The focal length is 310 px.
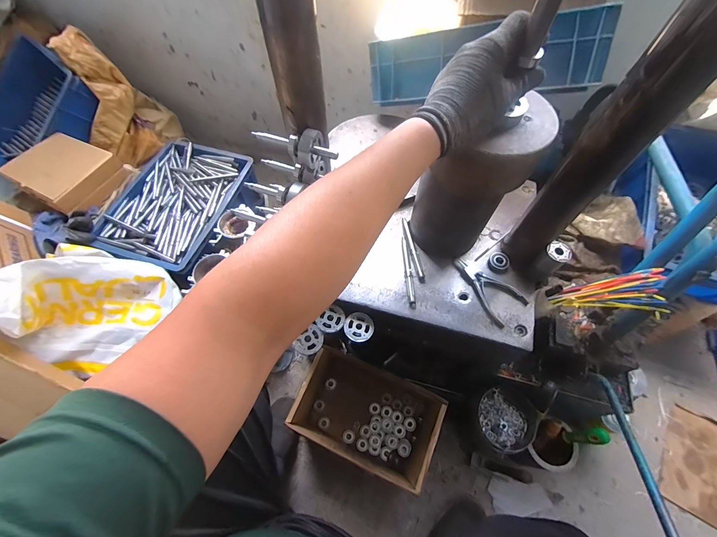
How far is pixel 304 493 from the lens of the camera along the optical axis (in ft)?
2.522

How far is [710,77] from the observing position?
0.281 meters

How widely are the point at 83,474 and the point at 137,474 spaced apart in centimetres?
2.4

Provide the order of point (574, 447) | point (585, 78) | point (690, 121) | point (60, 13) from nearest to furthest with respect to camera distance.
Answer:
point (585, 78) < point (574, 447) < point (690, 121) < point (60, 13)

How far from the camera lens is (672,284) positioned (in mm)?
428

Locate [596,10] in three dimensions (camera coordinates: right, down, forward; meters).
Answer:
(0.382, -0.413, 0.493)

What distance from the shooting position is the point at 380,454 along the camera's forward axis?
778mm

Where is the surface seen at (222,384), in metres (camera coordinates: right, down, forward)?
(-0.090, 0.077, 0.204)

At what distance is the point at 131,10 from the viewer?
1006 millimetres

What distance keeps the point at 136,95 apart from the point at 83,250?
66.5 centimetres

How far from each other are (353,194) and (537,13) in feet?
0.816

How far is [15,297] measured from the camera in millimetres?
543

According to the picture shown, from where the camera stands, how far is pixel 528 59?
31.5 centimetres

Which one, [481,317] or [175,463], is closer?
[175,463]

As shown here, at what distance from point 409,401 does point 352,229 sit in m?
0.690

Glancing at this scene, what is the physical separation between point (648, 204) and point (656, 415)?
1.911ft

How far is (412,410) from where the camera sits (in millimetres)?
805

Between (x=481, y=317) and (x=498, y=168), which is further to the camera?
(x=481, y=317)

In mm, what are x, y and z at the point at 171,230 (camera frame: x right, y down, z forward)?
(-491, -99, 807)

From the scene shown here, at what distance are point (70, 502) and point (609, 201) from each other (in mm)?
1005

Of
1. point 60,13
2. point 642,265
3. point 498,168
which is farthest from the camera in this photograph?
point 60,13

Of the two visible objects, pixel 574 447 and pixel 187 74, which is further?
pixel 187 74

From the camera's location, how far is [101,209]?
2.731ft
